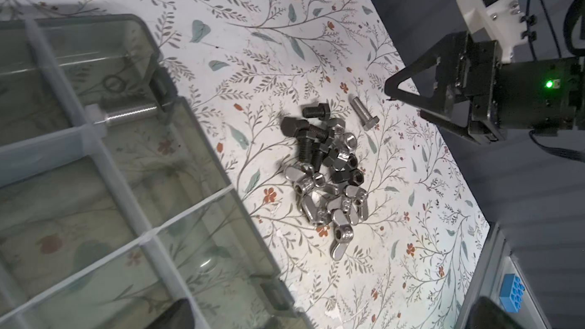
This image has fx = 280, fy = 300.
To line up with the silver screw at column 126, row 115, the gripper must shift left.
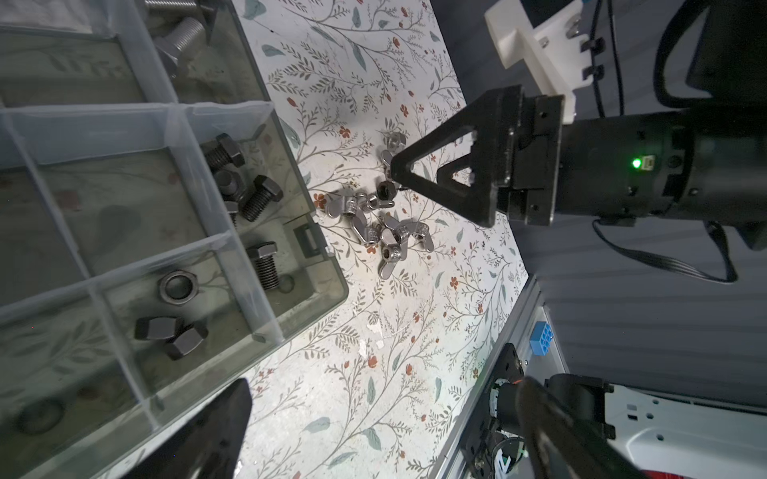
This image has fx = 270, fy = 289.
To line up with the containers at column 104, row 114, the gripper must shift left.
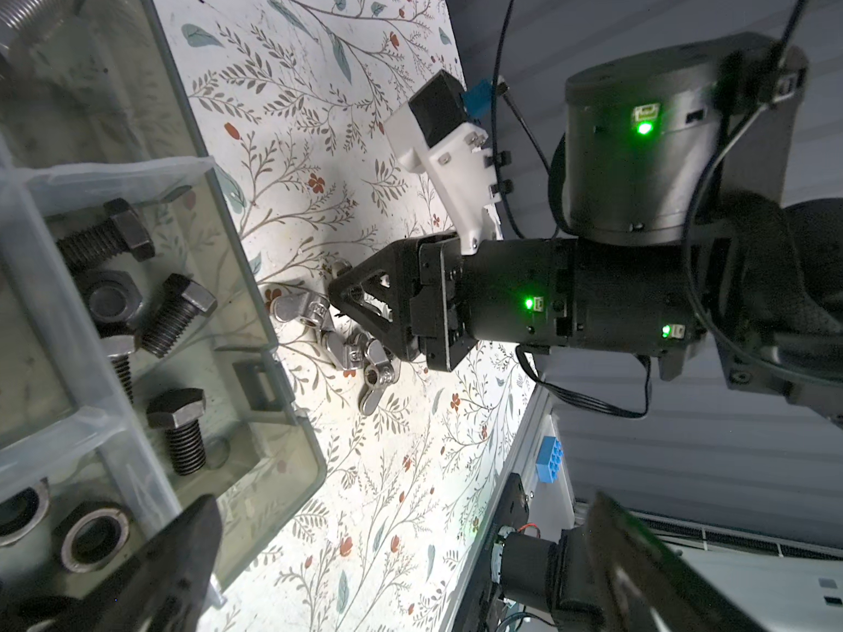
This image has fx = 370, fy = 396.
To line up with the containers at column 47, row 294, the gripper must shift left.
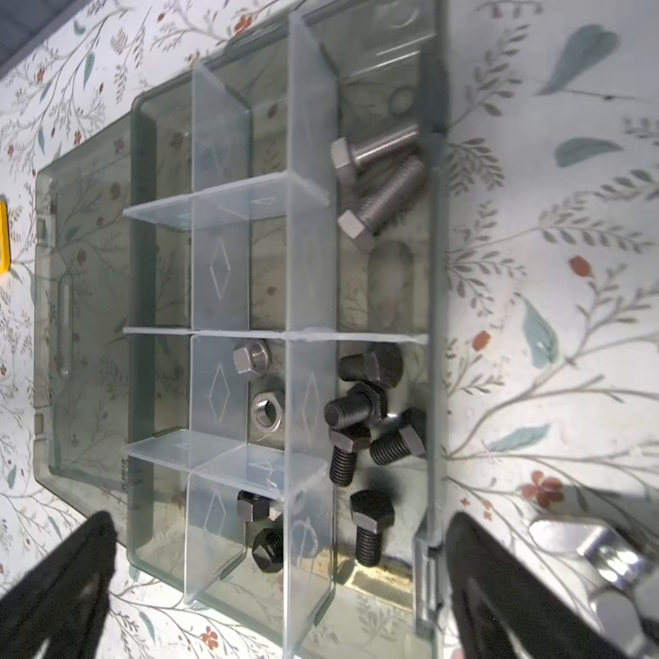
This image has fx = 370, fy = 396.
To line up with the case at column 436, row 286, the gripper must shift right.
